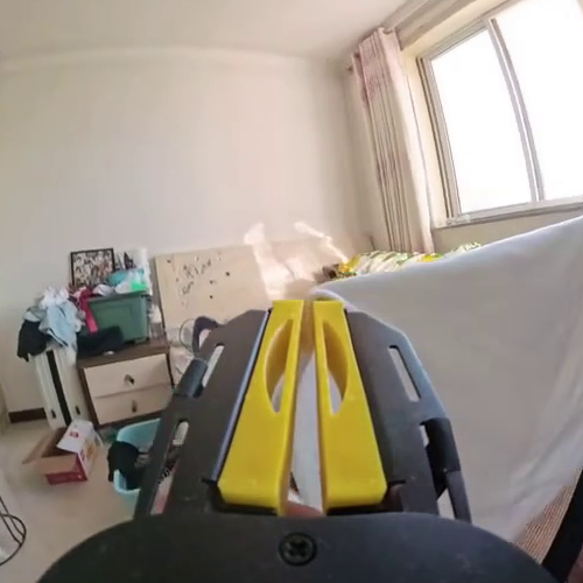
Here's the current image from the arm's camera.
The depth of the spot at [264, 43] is 9.9 ft.
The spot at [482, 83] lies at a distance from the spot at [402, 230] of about 5.3 ft.
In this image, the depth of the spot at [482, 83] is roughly 7.4 ft.
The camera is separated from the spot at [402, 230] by 9.9 ft.
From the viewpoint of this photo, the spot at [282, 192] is 10.8 ft away.
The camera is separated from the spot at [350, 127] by 11.7 ft.
